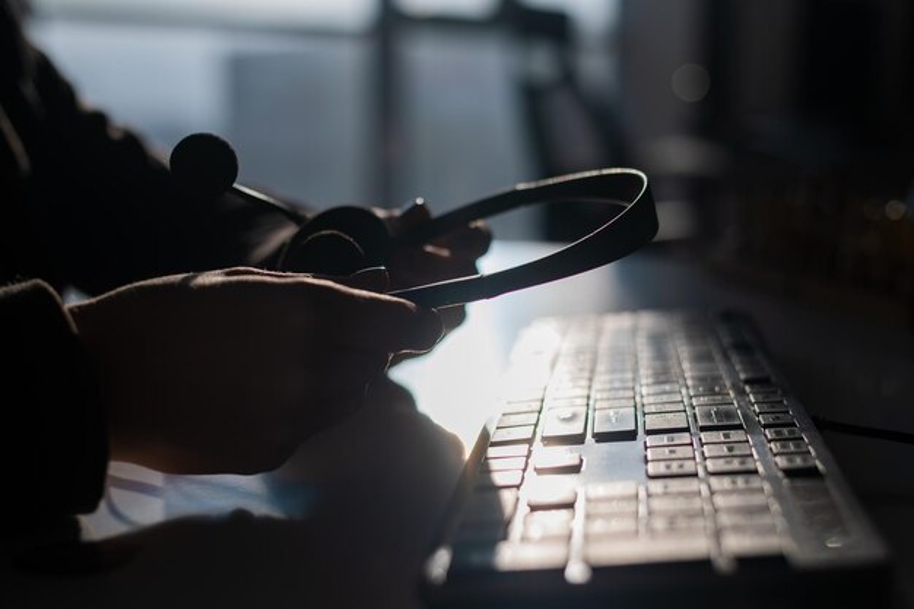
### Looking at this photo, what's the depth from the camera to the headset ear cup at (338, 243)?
I'd say 57.9cm.

